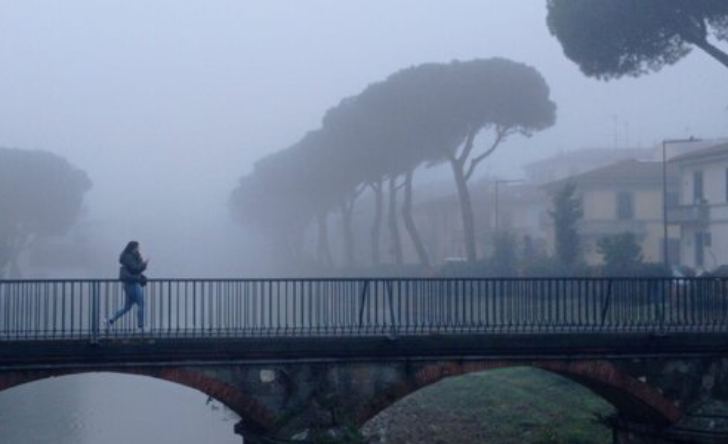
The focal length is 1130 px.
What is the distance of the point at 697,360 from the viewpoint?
17528 millimetres

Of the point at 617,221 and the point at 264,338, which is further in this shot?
the point at 617,221

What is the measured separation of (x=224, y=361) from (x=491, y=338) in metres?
3.94

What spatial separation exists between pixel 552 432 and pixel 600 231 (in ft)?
107

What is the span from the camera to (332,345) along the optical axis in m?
16.0

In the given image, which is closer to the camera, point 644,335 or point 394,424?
point 644,335

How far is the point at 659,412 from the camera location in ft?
57.1

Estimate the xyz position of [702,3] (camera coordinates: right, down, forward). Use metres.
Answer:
(8.31, -5.37, 28.26)

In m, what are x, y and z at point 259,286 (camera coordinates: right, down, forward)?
(-1.69, 1.04, 18.24)

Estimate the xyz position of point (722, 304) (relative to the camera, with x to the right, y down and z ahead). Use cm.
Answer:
(577, 132, 1840)

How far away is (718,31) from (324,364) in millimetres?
17645

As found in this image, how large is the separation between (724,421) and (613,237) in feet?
84.6

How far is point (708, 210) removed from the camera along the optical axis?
151 feet

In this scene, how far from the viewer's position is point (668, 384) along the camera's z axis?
57.1 feet

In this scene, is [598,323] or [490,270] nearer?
[598,323]

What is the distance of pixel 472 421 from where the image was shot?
2728 cm

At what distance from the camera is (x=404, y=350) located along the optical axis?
53.4 ft

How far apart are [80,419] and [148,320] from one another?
40.9ft

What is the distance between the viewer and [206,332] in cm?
1561

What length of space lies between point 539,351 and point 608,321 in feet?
5.31

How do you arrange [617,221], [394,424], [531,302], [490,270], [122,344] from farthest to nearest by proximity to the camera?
1. [617,221]
2. [490,270]
3. [394,424]
4. [531,302]
5. [122,344]

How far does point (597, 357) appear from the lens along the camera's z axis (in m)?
17.0

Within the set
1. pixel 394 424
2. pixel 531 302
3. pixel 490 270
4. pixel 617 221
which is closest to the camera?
pixel 531 302
